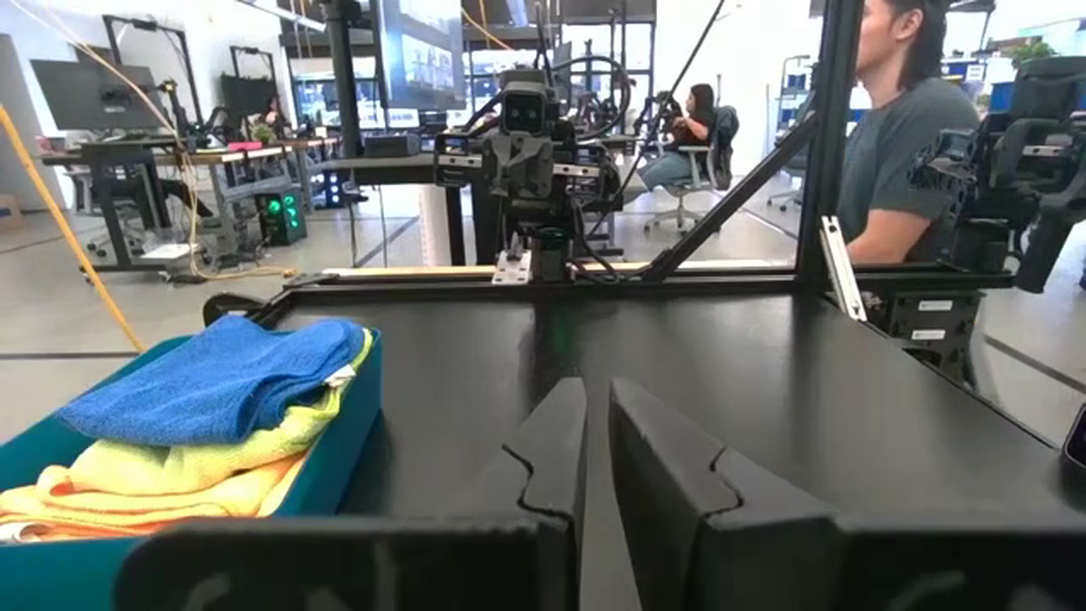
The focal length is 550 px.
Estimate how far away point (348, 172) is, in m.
1.374
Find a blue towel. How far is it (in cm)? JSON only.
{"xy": [212, 392], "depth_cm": 32.2}
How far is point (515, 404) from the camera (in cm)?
49.6
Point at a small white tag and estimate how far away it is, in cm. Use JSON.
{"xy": [345, 374], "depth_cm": 37.6}
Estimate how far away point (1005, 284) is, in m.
0.764
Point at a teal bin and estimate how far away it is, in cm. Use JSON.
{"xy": [58, 576], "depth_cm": 25.2}
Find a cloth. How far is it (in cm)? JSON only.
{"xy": [119, 467], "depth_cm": 30.2}
